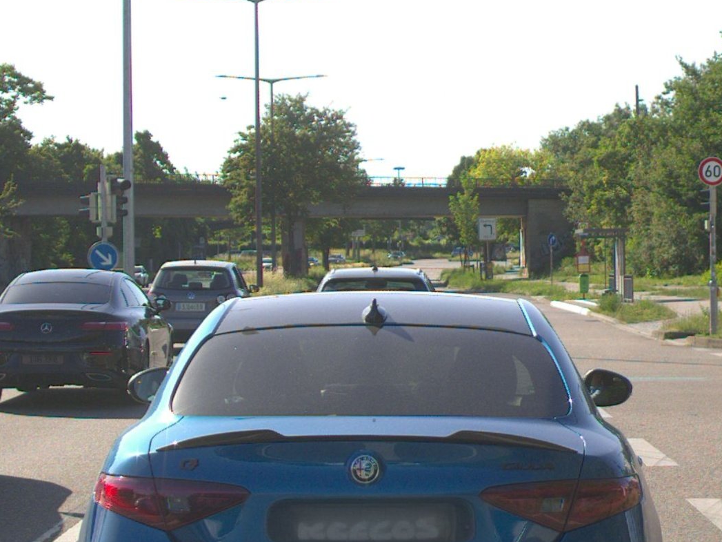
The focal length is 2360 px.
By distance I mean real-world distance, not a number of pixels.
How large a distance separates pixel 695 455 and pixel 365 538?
493 inches

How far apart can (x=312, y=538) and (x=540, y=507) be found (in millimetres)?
627

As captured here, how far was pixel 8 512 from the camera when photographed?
14.3m

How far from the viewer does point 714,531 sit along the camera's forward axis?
1341 centimetres

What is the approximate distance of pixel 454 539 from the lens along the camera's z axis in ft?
21.4

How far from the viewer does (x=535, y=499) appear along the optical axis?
6.45 m

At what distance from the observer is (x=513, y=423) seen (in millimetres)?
6817

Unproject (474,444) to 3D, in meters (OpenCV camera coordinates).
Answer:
(0.32, 0.48, 6.58)

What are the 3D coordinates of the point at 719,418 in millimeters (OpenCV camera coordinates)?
(3545, 1445, 23266)

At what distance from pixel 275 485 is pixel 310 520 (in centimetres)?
13

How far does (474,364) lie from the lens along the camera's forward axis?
720 cm

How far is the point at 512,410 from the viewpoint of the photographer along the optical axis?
6638mm

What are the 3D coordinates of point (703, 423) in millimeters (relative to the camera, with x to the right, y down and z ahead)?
(3245, 1435, 22247)

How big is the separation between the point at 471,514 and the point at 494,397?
2.01ft

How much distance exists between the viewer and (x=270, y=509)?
6431 mm

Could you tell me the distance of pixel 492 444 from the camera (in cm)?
659
